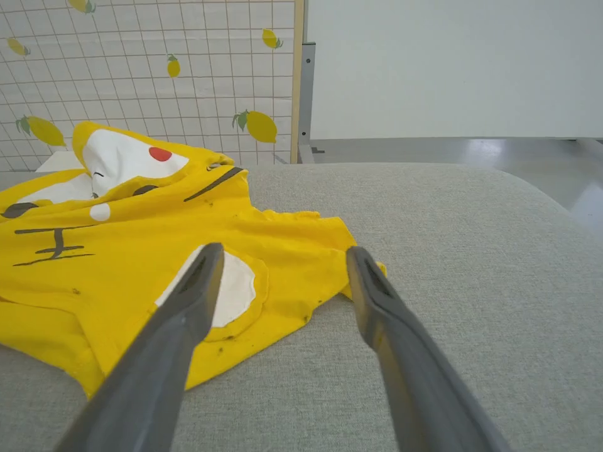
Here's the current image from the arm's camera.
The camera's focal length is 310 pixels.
Compute the depth of the spot at x=220, y=130 in camera coordinates. [inches] Number only.

32

How far off is the spot at x=548, y=90 from whoever took this picture, in inches? Number only.

40

How much further from the camera does the spot at x=602, y=139 appear to be than the spot at x=20, y=151, in inches? Number only.

14

The spot at x=497, y=400 — depth, in inches? Number only.

7

How far away does the spot at x=56, y=130 sit from the point where this was shot, in inches? Number only.

30

Estimate how far from the lens the spot at x=32, y=248 is. [inches] Number only.

9

What's the 3D distance the spot at x=56, y=130 to the spot at x=20, y=151, in inches? Number only.

6

